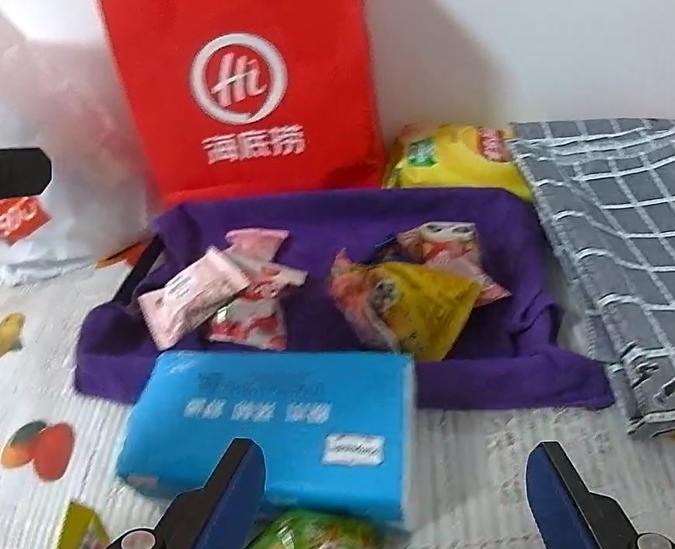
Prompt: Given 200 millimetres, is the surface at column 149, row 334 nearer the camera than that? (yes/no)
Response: no

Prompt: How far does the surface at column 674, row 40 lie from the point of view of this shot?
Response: It's about 40.0 centimetres away.

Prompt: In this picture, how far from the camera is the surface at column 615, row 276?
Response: 28.1 centimetres, roughly.

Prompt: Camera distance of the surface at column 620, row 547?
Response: Its depth is about 6.3 centimetres.

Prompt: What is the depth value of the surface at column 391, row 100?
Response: About 49.9 centimetres.

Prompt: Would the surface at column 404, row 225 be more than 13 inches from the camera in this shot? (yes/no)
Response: yes

